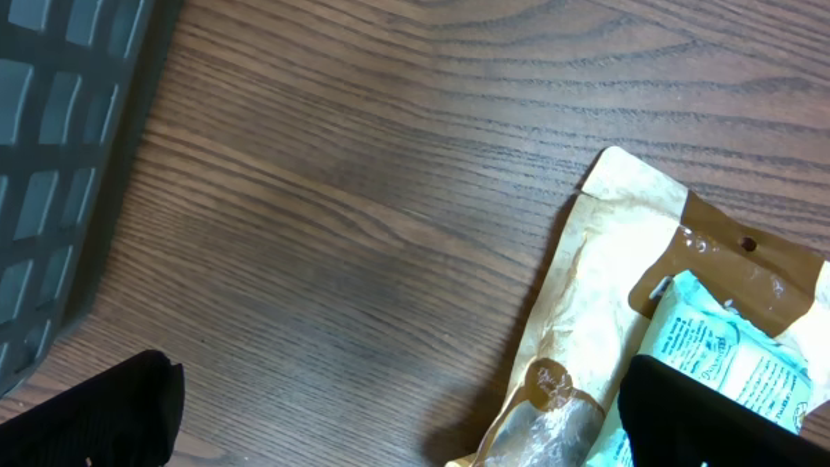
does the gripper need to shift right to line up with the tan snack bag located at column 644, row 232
yep
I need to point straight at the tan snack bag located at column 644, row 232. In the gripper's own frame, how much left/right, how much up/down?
right by 11.6 cm, then down by 2.2 cm
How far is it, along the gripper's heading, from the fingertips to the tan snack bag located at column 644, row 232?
11.0 cm
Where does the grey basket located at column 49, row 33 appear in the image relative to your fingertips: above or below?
above
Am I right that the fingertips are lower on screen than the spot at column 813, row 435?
nope
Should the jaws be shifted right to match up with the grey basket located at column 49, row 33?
nope
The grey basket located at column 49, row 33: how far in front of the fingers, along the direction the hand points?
8.3 cm
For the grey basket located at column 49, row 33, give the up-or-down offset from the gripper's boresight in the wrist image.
up by 6.3 cm
